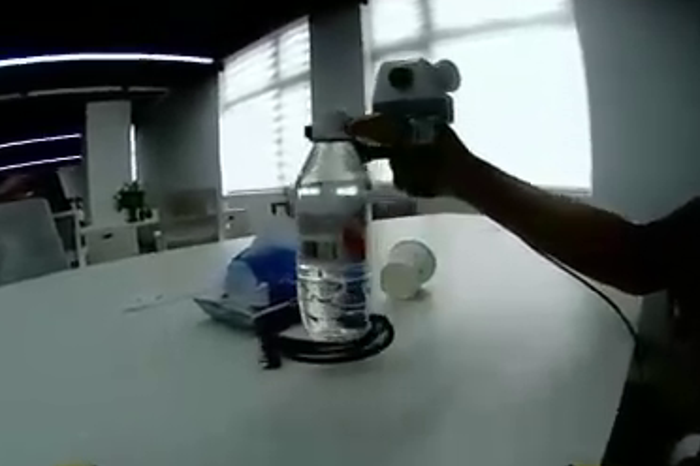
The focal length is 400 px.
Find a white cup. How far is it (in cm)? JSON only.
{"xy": [411, 265], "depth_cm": 52.8}
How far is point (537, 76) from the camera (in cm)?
201.7
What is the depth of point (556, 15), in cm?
179.4
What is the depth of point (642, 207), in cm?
167.2
